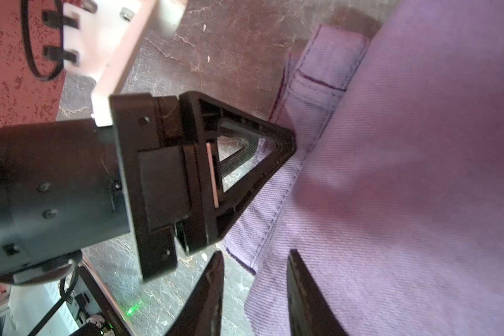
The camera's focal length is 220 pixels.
The cloth at pixel (422, 218) is located 8 cm from the end effector's fingertips.
